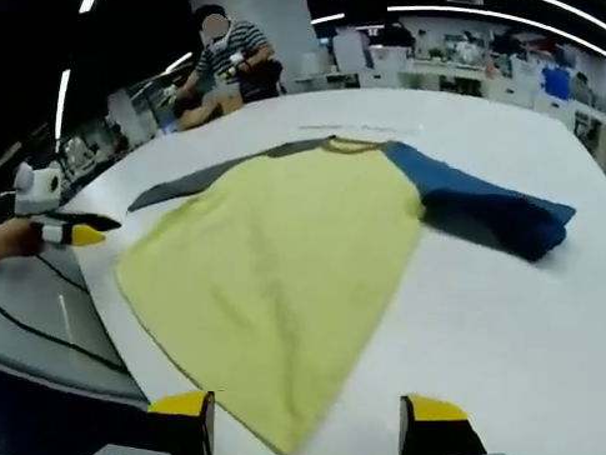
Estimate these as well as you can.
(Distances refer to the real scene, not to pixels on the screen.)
Length of the straight line joining the point at column 225, row 454 and the point at column 376, row 283? Answer: 16.0 cm
Say which is more distant from the camera: the point at column 205, row 181 or the point at column 216, row 365. Answer: The point at column 205, row 181
Am I right that the point at column 225, row 454 is closer to the camera than the point at column 273, row 175, or not? Answer: Yep
At what distance from the camera does the point at column 496, row 293 appear? Answer: 15.1 cm
